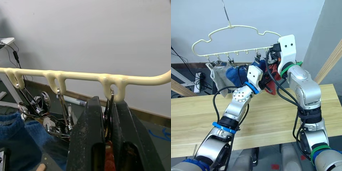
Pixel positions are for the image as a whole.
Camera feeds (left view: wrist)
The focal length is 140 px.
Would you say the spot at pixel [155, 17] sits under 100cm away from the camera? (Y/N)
Y
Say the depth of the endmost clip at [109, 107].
8.4cm from the camera.
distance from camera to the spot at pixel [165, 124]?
Approximately 93.0cm.
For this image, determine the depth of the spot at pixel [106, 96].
It's 8.6cm away.
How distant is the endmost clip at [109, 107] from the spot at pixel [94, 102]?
About 1.0cm apart.
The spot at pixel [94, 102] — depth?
8.4cm from the camera.
